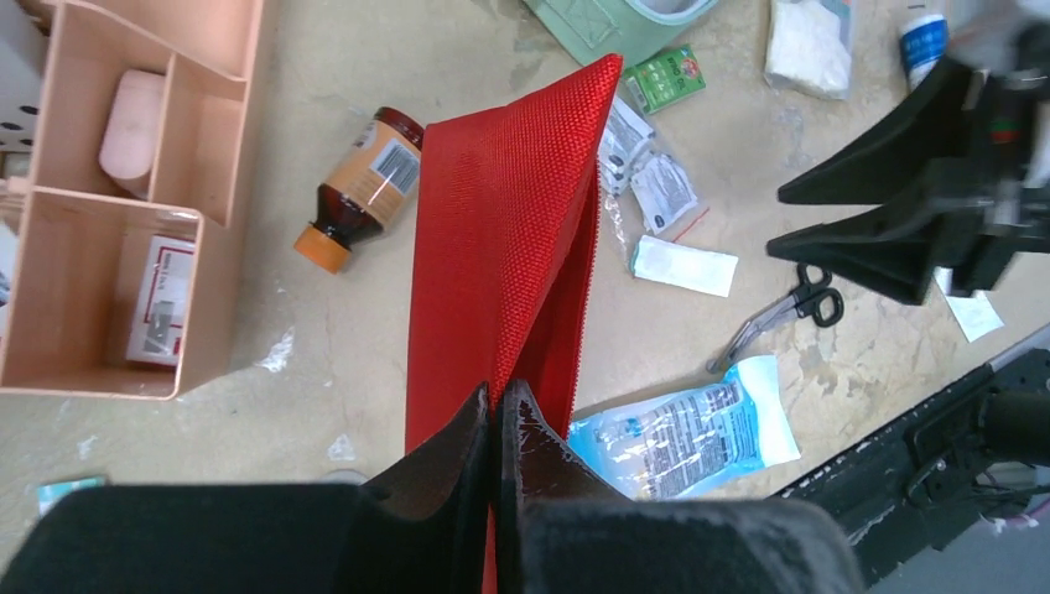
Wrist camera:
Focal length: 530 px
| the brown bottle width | 4.1 cm |
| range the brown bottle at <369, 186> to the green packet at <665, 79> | 22.8 cm |
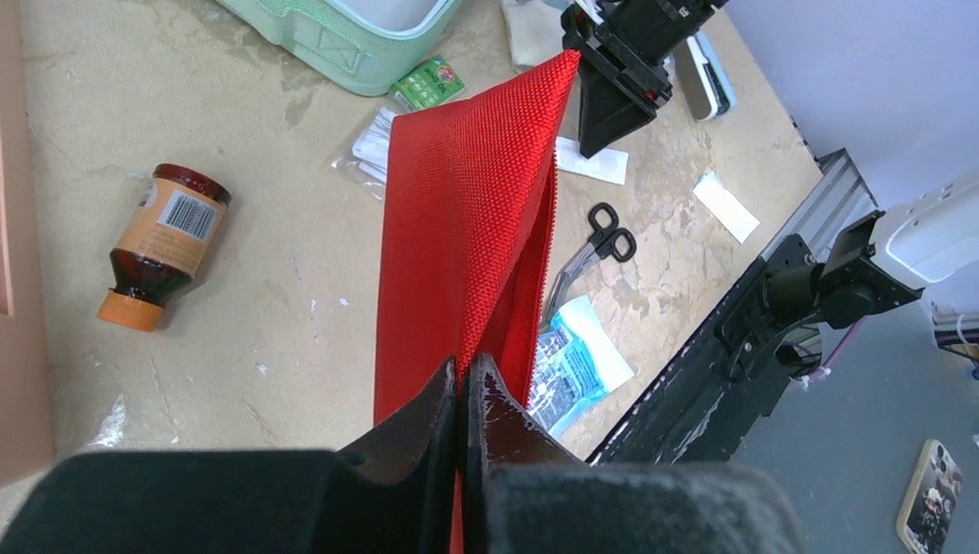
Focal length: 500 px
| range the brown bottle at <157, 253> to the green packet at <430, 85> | 23.8 cm |
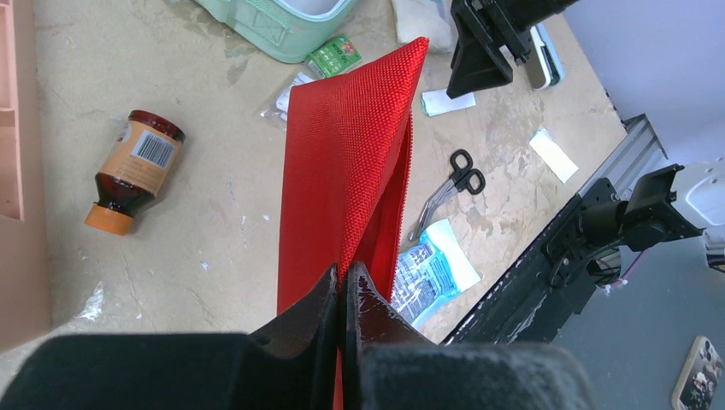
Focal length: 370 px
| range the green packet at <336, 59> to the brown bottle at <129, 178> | 23.8 cm |
